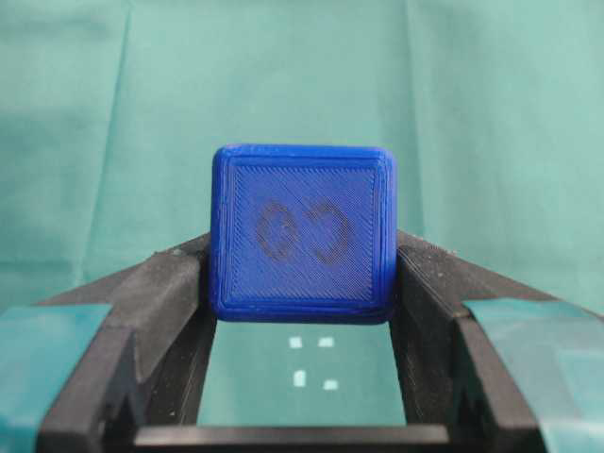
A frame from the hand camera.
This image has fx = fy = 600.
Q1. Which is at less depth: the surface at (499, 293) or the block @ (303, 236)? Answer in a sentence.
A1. Between the surface at (499, 293) and the block @ (303, 236), the one more in the foreground is the surface at (499, 293).

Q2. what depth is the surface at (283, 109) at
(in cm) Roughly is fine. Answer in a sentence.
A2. The z-distance from the camera to the surface at (283, 109) is 47 cm.

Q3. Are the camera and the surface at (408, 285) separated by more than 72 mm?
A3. yes

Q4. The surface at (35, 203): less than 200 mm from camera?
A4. no

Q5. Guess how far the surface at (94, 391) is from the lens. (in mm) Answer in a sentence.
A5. The surface at (94, 391) has a depth from the camera of 87 mm.

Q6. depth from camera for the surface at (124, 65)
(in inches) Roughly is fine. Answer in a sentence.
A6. The camera sees the surface at (124, 65) at a depth of 19 in.

